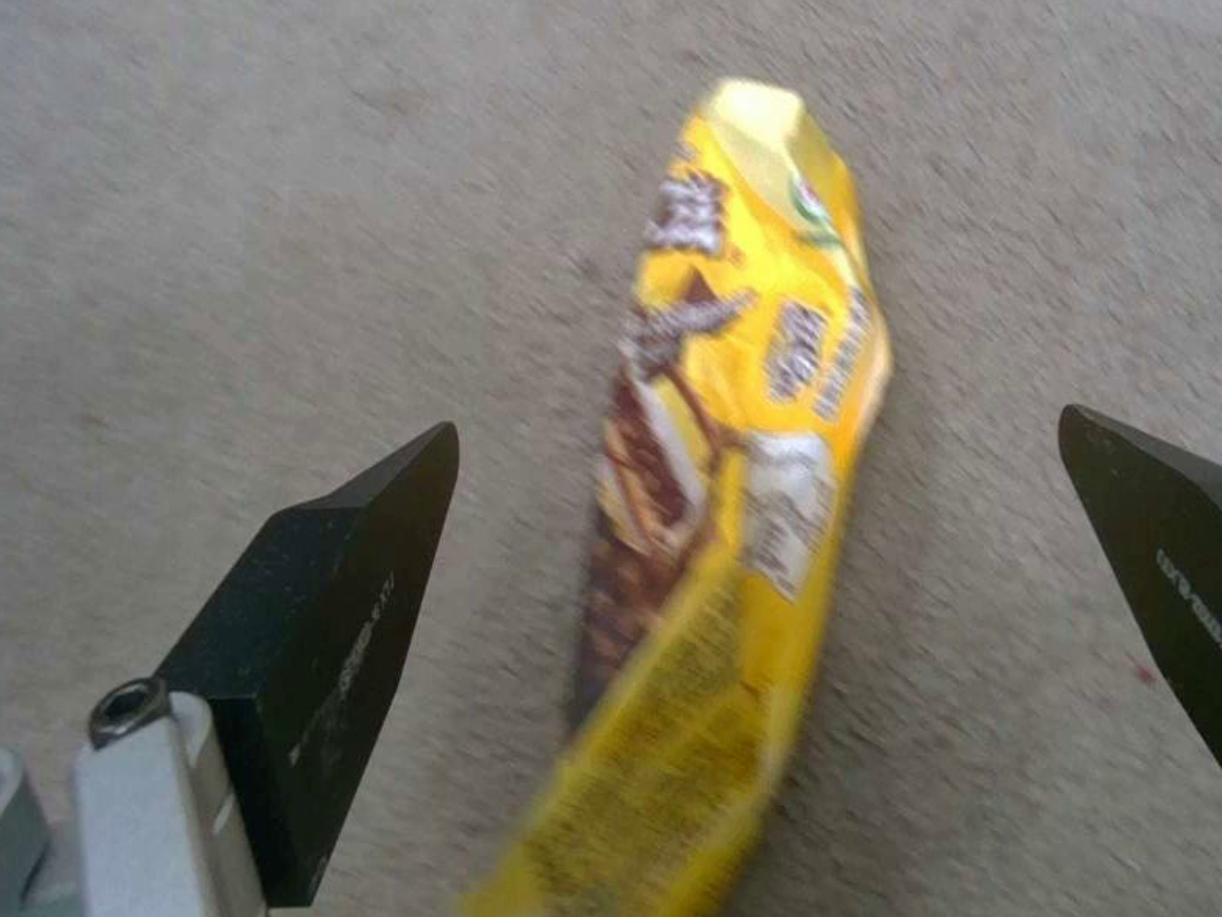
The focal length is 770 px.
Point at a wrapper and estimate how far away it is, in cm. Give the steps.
Pixel: (727, 492)
Edges: (592, 504), (835, 570)
Size in the image = √((835 - 592)² + (570 - 504)²) = 252 px
Physical size ≈ 6.1 cm
Depth = focal length × physical size / size in the image = 770 × 6.1 / 252 = 18.6 cm
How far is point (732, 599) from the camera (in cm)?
16.0
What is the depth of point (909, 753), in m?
0.169
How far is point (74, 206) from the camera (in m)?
0.266
